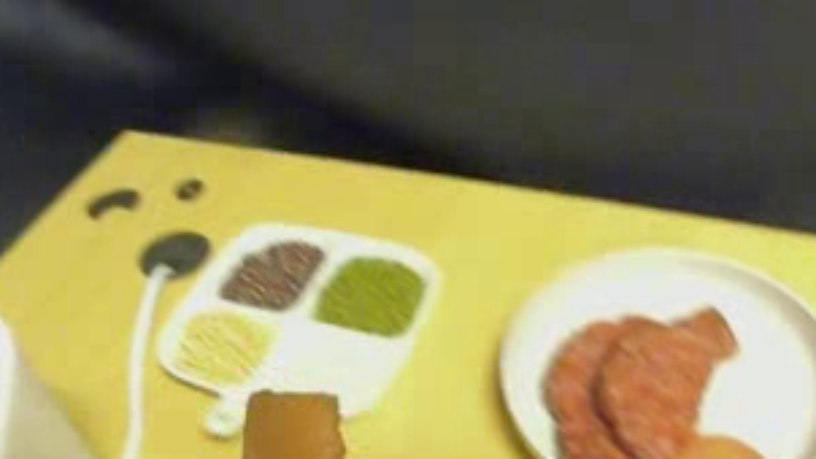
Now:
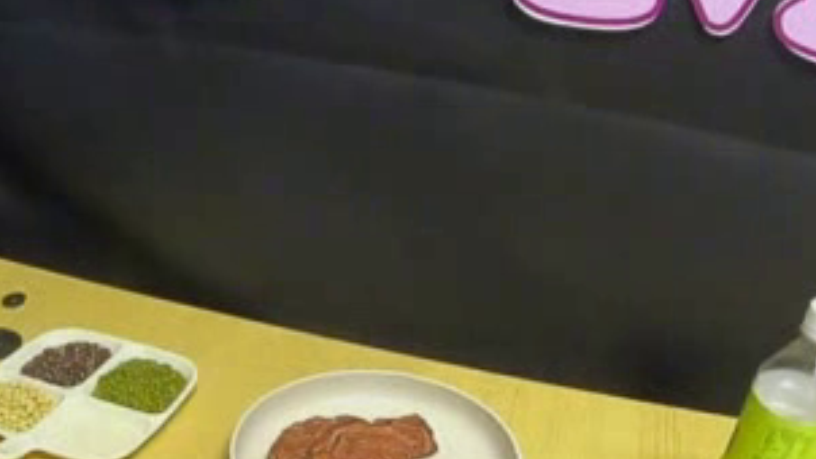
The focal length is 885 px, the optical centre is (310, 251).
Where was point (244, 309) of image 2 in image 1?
[473, 167]
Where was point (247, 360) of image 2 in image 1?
[491, 244]
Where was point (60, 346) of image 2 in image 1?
[261, 251]
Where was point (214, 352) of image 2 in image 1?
[449, 237]
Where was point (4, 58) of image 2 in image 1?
out of view
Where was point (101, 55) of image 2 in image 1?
out of view
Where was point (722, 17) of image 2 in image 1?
out of view
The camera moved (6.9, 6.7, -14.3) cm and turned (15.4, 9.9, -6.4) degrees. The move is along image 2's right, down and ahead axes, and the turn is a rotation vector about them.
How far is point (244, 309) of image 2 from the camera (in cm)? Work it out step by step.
In image 1: (473, 167)
Lens distortion: too large to triangulate
Estimated depth ≈ 88.4 cm
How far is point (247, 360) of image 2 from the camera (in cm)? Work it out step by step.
In image 1: (491, 244)
Lens distortion: too large to triangulate
Estimated depth ≈ 77.0 cm
